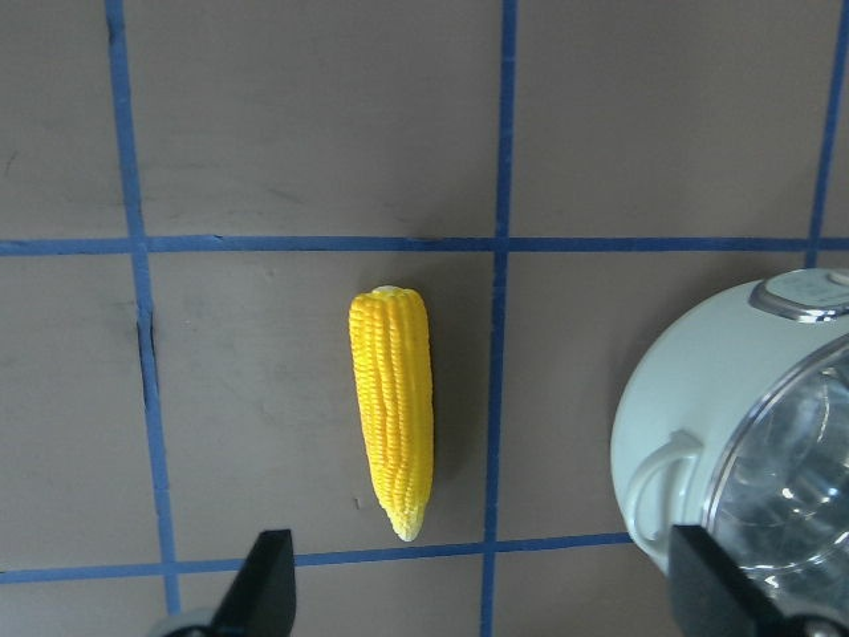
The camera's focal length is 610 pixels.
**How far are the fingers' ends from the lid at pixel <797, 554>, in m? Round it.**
0.39

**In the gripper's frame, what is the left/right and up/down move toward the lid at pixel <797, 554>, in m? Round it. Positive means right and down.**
[0.25, 0.14]

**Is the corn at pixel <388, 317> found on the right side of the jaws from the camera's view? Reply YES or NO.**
NO.

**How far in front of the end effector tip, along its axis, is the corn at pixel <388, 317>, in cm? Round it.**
24

